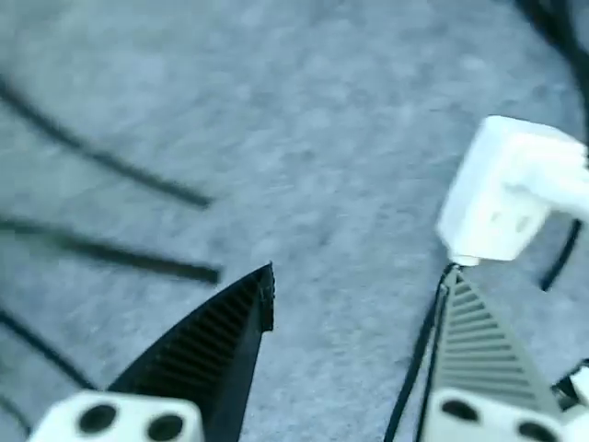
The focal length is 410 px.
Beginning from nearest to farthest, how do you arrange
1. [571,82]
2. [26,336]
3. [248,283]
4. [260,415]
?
[248,283]
[571,82]
[26,336]
[260,415]

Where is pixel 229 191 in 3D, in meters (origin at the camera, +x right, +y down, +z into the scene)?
(-0.024, -0.011, 0.152)

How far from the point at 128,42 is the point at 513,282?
0.178 metres

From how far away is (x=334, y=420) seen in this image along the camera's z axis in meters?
0.226

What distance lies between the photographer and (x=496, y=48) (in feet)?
0.441

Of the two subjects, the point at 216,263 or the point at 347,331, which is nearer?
the point at 216,263

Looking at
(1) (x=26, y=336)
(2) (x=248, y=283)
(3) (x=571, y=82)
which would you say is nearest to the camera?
(2) (x=248, y=283)

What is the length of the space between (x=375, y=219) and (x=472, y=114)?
0.166 ft

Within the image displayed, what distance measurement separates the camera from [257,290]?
0.118 meters

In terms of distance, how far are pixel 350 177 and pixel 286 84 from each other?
0.133 ft

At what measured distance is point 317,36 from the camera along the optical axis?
0.421ft

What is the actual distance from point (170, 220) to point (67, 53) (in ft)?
0.204

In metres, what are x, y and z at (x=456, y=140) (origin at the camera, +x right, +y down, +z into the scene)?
(0.058, -0.029, 0.149)

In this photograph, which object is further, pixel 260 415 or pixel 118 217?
pixel 260 415

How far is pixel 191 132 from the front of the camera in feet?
0.458

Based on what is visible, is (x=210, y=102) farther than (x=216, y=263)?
No

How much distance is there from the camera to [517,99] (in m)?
0.144

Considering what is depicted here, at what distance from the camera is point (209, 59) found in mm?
129

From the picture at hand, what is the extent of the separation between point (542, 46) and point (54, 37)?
152 millimetres

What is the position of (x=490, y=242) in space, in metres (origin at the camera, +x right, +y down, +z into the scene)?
(0.071, 0.008, 0.152)

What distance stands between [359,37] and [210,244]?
0.297ft

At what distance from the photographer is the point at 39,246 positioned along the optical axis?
155mm

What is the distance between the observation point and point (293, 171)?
0.150 m
